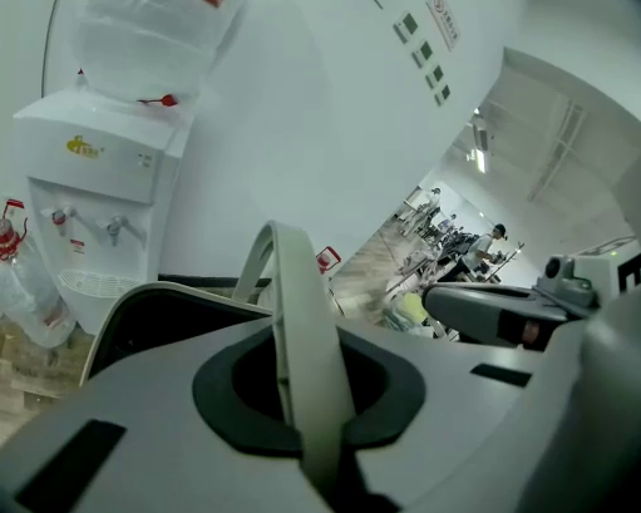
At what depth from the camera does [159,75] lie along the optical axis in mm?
141

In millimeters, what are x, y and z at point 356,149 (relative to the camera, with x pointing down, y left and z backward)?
(-405, -147, -652)

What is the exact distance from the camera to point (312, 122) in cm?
49.2

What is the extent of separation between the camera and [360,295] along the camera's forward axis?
1.774 m

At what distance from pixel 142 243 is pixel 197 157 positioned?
0.289 m

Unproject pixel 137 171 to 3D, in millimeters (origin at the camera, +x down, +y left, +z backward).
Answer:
(-110, 253, -175)

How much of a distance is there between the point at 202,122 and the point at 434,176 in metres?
5.776

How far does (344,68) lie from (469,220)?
527.0 centimetres

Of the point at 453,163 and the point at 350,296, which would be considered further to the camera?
the point at 453,163

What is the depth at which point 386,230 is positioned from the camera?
4.035 m

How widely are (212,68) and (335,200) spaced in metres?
0.666

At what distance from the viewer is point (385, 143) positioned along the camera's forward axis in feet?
2.256

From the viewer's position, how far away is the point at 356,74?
0.415m

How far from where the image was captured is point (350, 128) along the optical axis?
0.566m

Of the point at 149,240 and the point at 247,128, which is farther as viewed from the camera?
the point at 247,128

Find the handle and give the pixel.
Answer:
(297,286)

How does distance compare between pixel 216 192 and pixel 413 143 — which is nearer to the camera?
pixel 216 192

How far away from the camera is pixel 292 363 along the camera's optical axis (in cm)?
7.7
